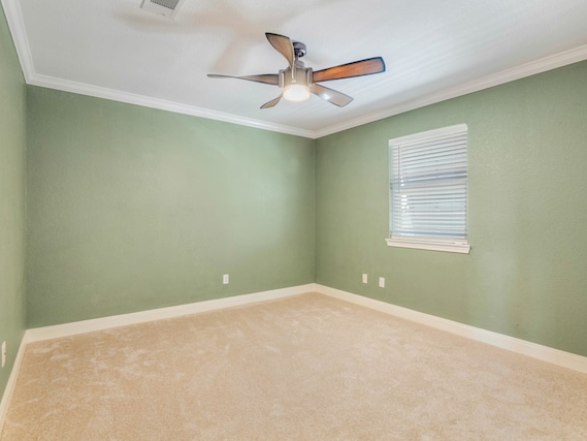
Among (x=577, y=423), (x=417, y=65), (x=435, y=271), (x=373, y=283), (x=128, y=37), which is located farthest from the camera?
(x=373, y=283)

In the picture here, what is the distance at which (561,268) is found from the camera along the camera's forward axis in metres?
2.55

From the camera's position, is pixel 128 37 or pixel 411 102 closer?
pixel 128 37

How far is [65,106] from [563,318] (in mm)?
4872

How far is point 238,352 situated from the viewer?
2717 mm

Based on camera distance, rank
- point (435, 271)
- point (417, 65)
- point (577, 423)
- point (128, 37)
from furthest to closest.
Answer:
point (435, 271)
point (417, 65)
point (128, 37)
point (577, 423)

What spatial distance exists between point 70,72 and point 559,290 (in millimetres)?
4635

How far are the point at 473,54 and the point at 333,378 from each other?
2.76 metres

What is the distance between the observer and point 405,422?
6.00 ft

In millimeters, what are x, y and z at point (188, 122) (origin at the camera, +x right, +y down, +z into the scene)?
(-1284, -1195, 3778)

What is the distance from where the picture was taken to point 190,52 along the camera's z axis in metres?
2.47

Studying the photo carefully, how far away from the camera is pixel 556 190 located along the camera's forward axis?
102 inches

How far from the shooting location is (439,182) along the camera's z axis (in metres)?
3.39

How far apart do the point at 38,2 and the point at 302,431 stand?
3.01m

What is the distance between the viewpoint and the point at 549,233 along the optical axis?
2616 mm

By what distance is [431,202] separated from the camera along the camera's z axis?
3478mm

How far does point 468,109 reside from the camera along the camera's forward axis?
10.2 ft

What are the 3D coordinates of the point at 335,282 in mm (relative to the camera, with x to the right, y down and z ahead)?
(622, 912, 4588)

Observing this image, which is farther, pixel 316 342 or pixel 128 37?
pixel 316 342

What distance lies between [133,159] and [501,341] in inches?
162

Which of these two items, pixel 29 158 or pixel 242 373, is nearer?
pixel 242 373

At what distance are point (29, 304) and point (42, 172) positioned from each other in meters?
1.24

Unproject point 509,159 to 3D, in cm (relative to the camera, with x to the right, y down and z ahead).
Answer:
(196, -55, 285)
